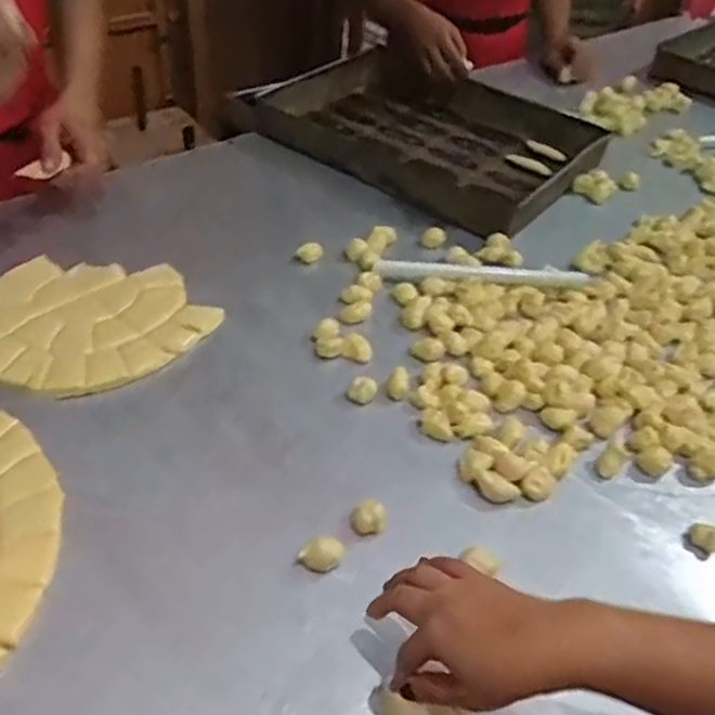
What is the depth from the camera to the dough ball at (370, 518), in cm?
61.1
